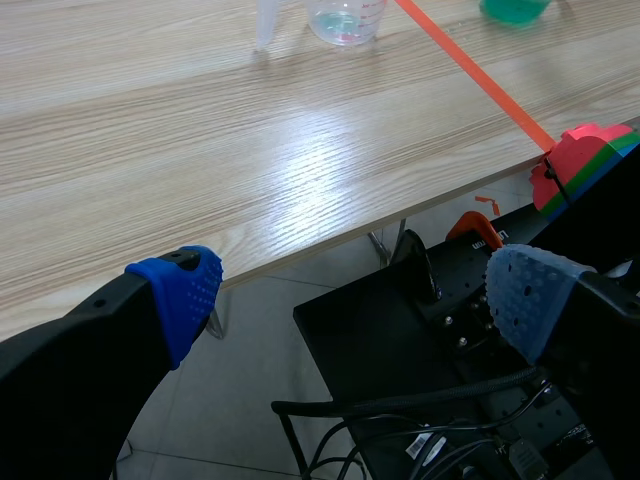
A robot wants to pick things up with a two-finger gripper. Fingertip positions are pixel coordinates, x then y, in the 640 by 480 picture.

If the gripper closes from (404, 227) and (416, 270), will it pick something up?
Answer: No

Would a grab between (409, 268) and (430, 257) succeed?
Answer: Yes

